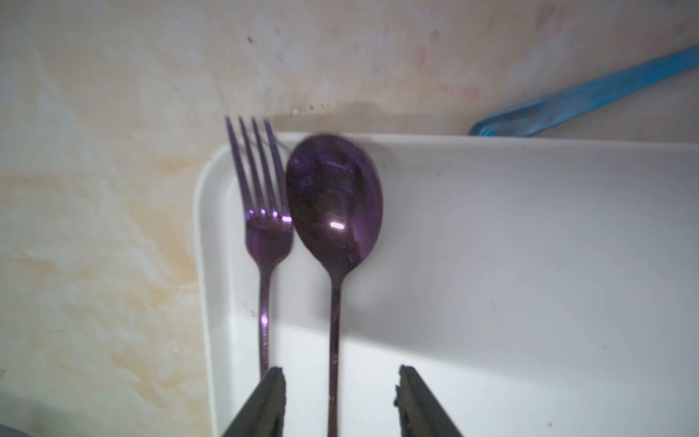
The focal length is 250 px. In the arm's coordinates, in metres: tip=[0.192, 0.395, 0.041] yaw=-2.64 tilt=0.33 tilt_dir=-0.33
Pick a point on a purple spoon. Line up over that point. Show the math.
Purple spoon: at (334, 204)
Going straight down, the gripper lands at: (355, 334)
Error right in the image: about -0.006 m
Error up in the image: about 0.058 m
Image right, in the arm's axes = (cos(yaw), sin(yaw)) = (cos(-2.64), sin(-2.64)) = (-0.877, -0.481)
Image up, in the arm's axes = (-sin(yaw), cos(yaw)) = (0.481, -0.877)
Move = error right * image right + error up * image up = -0.006 * (-0.877, -0.481) + 0.058 * (0.481, -0.877) = (0.033, -0.048) m
New position = tip + move = (0.192, 0.395) + (0.033, -0.048) = (0.225, 0.347) m
Length of the move = sqrt(0.033^2 + (-0.048)^2) = 0.058 m
Lined up to begin with (within 0.02 m)? 0.058 >= 0.02, so no
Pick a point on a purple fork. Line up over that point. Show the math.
Purple fork: at (264, 226)
Going straight down, the gripper lands at: (355, 334)
Error right in the image: about -0.037 m
Error up in the image: about 0.047 m
Image right, in the arm's axes = (cos(yaw), sin(yaw)) = (cos(-2.64), sin(-2.64)) = (-0.877, -0.481)
Image up, in the arm's axes = (-sin(yaw), cos(yaw)) = (0.481, -0.877)
Move = error right * image right + error up * image up = -0.037 * (-0.877, -0.481) + 0.047 * (0.481, -0.877) = (0.055, -0.023) m
New position = tip + move = (0.192, 0.395) + (0.055, -0.023) = (0.247, 0.372) m
Length of the move = sqrt(0.055^2 + (-0.023)^2) = 0.060 m
Lined up to begin with (within 0.02 m)? 0.060 >= 0.02, so no
